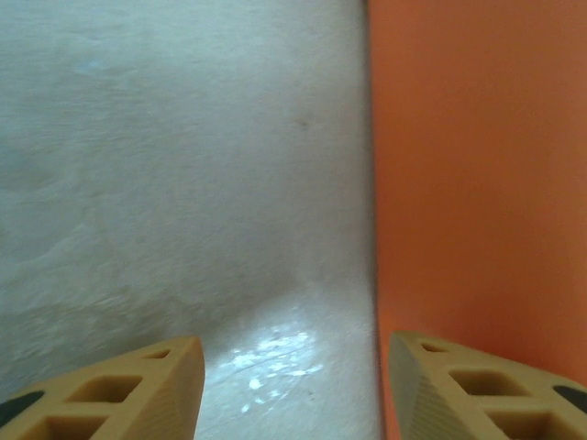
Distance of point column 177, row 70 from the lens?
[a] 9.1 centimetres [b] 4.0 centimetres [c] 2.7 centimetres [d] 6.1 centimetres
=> [a] 9.1 centimetres
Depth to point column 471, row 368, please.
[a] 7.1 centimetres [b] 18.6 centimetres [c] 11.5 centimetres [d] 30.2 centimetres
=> [a] 7.1 centimetres
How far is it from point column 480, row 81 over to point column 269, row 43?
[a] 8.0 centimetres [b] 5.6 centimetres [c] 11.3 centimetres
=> [b] 5.6 centimetres
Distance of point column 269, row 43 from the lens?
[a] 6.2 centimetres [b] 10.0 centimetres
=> [b] 10.0 centimetres
